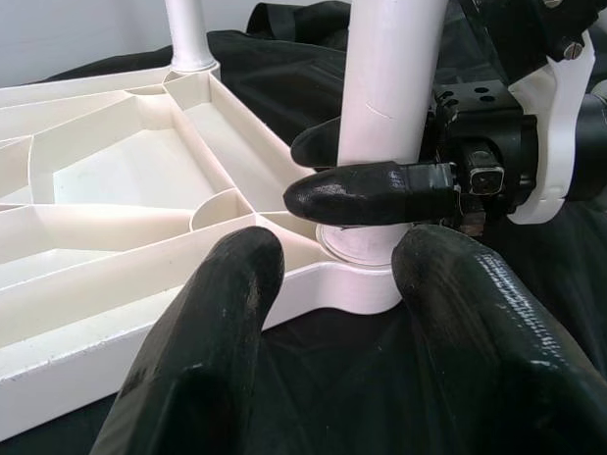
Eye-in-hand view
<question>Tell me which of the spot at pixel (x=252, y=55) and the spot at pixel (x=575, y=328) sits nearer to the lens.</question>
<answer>The spot at pixel (x=575, y=328).</answer>
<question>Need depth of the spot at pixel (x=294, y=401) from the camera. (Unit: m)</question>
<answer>0.16 meters.</answer>
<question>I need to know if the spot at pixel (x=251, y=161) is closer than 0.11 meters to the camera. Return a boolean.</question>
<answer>False</answer>
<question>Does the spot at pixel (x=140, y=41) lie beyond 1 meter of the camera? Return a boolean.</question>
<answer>False</answer>
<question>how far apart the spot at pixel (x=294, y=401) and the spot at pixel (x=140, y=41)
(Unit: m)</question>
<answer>0.48 meters.</answer>
